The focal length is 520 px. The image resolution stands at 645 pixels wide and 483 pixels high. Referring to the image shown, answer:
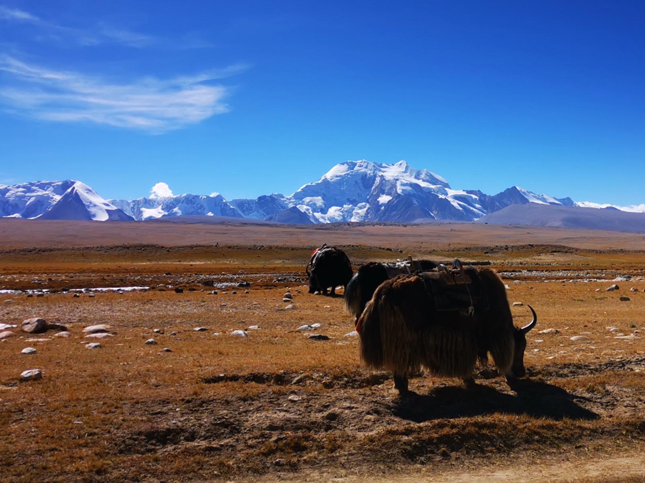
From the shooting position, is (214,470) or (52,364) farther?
(52,364)

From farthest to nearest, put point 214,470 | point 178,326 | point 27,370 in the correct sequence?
1. point 178,326
2. point 27,370
3. point 214,470

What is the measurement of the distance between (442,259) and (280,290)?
44438 millimetres

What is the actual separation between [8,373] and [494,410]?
8119mm

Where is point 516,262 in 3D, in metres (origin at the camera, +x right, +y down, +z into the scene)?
(24.75, 2.72, 66.22)

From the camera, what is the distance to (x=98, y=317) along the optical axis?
16726mm

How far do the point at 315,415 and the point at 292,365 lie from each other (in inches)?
87.5

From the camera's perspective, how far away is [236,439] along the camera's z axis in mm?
6926

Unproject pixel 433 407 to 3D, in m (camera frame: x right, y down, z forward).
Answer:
(1.71, 2.56, 8.00)

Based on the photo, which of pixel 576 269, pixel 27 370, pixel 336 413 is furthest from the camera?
pixel 576 269

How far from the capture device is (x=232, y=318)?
16.8m

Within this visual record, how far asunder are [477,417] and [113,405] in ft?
17.4

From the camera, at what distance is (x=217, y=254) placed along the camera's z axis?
257 feet

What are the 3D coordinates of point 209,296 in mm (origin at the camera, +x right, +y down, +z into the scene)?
(-5330, 2629, 24733)

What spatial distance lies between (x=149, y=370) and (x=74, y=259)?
7049 cm

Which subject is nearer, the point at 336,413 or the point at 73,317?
the point at 336,413

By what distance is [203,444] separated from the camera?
22.3ft

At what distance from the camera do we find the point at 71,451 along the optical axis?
21.0 ft

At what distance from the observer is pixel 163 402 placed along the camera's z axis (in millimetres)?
7803

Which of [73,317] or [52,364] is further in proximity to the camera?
[73,317]

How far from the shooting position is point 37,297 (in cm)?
2534

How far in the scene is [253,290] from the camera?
29.9 m

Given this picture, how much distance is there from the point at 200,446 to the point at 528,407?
487cm
